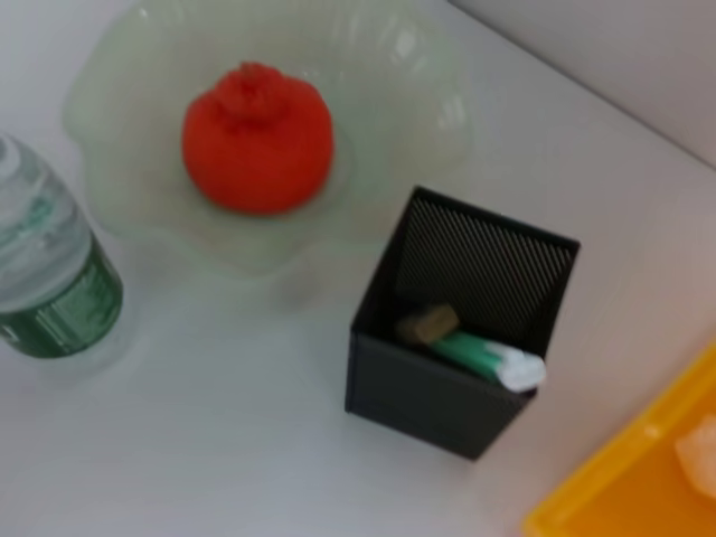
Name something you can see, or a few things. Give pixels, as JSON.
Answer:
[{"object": "brownish eraser", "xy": [426, 324]}]

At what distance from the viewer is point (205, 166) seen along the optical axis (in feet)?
1.204

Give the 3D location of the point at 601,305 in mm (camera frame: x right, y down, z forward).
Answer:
(132, 20, 382)

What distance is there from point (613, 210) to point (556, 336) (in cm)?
9.5

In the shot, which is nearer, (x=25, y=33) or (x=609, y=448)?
(x=609, y=448)

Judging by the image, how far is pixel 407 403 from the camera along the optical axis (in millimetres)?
296

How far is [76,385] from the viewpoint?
34.5cm

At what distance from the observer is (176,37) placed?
0.404m

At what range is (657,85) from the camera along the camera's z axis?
42.4cm

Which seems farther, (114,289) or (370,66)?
(370,66)

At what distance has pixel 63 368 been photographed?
1.143ft

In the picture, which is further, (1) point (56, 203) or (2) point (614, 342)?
(2) point (614, 342)

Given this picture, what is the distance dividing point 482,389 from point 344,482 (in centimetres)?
11.3

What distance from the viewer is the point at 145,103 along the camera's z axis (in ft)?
1.300

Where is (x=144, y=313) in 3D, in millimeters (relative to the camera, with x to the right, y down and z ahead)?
(-118, 23, 365)

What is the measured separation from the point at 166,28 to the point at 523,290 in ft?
0.849

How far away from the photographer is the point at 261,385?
349mm

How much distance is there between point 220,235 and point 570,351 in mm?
205
